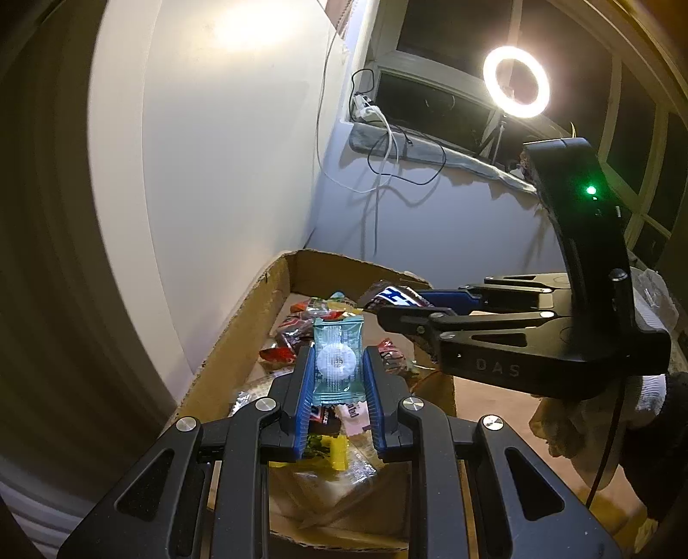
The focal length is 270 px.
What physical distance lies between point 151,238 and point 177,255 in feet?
0.142

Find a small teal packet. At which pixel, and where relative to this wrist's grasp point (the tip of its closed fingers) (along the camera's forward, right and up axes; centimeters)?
[337, 360], offset (-0.9, 0.0, 0.0)

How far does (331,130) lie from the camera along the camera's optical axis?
0.584 meters

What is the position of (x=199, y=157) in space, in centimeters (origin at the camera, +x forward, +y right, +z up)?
(15.5, -9.9, 9.1)

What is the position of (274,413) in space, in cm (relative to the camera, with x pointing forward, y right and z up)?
(7.6, -2.0, -4.1)

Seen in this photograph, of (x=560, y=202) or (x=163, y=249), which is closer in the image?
(x=560, y=202)

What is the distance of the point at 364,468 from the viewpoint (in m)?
0.136

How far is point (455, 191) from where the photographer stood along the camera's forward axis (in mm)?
660

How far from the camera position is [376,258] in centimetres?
81.6

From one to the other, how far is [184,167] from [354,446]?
0.213 meters

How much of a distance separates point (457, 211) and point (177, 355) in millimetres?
747

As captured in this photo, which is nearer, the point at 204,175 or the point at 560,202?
the point at 560,202

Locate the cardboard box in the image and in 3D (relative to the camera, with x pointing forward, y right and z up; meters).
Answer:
(240, 317), at (0.200, -0.078, -0.025)

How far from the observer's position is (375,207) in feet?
2.384

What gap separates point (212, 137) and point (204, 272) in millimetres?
115

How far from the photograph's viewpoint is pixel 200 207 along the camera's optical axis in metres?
0.178

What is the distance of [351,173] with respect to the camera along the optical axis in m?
0.683

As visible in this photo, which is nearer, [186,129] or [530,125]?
[186,129]

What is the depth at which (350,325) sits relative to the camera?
132mm
